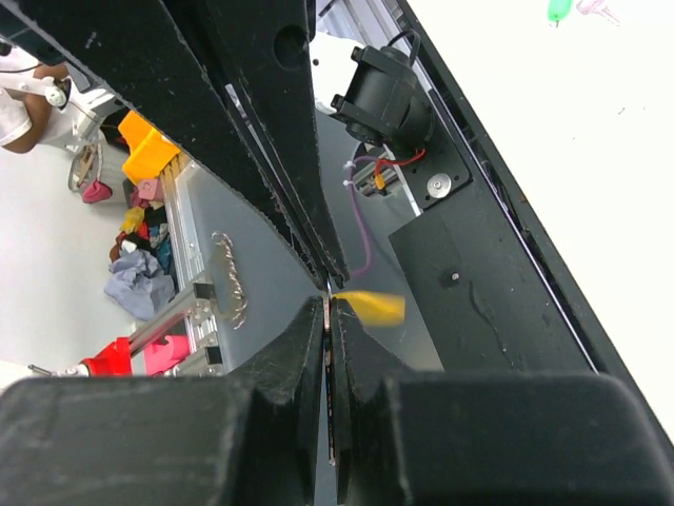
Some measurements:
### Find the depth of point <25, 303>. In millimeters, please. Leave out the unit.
1899

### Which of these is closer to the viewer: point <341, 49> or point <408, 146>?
point <341, 49>

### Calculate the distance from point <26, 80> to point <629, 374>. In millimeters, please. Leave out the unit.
1384

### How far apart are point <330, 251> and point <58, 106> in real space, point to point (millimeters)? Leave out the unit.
1288

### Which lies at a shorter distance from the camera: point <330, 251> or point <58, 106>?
point <330, 251>

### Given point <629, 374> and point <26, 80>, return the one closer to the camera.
point <629, 374>

